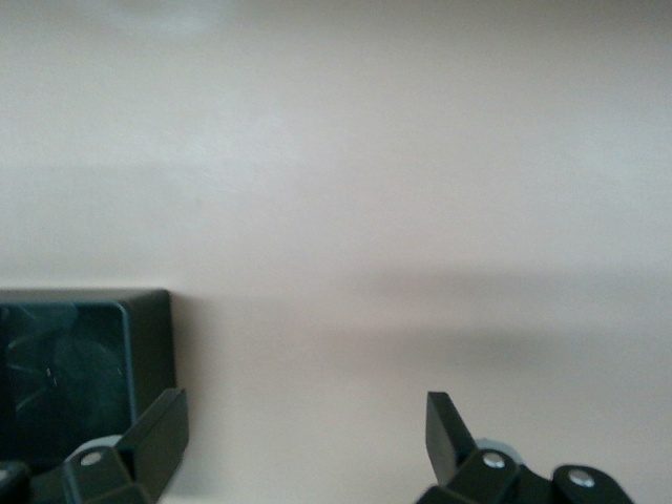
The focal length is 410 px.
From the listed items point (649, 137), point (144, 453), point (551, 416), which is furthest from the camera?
point (551, 416)

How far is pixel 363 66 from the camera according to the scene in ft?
1.390

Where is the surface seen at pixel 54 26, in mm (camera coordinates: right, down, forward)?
(-314, -251, 445)

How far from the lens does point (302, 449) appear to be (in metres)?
0.473

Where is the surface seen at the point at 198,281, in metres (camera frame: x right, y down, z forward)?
(-0.159, 0.032, 0.462)

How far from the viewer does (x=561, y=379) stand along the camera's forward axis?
44.0 centimetres

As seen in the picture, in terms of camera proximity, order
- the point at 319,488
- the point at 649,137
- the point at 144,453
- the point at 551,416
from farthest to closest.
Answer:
1. the point at 319,488
2. the point at 551,416
3. the point at 649,137
4. the point at 144,453

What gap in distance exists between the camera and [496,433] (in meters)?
0.451

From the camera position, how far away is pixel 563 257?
427mm

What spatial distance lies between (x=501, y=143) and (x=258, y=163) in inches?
10.14

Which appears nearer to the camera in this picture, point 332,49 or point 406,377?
point 332,49

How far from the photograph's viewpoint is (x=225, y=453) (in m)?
0.482

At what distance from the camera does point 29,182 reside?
46.6 centimetres

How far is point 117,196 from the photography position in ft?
1.507

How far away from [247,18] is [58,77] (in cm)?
22.4

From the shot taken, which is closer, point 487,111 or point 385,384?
point 487,111

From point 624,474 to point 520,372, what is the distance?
16.2cm

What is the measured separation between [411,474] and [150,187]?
0.442 meters

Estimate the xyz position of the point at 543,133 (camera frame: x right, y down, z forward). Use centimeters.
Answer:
(21.1, -12.4, 41.6)

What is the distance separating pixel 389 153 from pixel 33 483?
1.277ft

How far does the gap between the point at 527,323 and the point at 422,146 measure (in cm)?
22.2

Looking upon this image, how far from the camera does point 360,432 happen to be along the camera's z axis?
46.5 cm

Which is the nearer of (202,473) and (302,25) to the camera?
(302,25)
